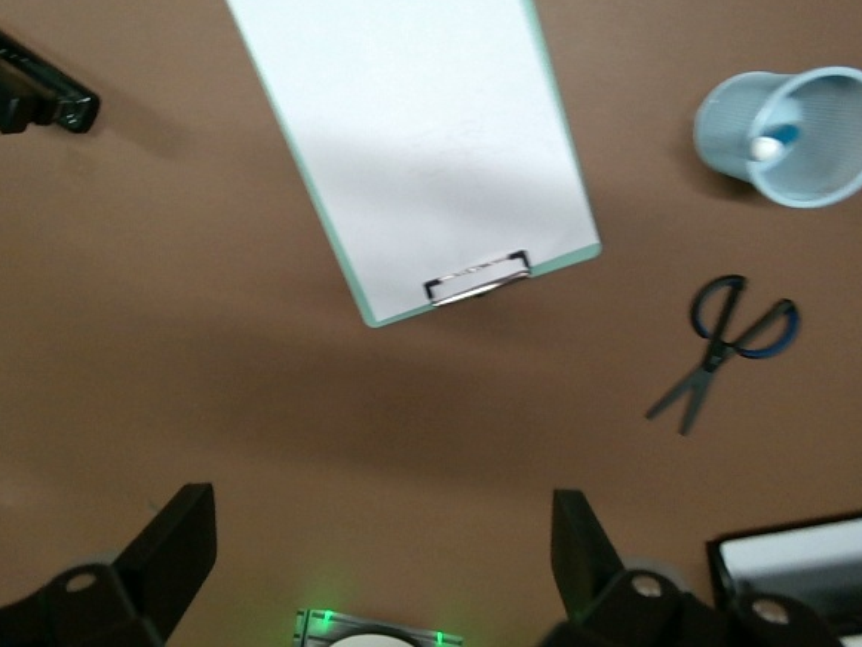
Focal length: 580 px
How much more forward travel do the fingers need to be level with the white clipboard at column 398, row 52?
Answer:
about 319 millimeters
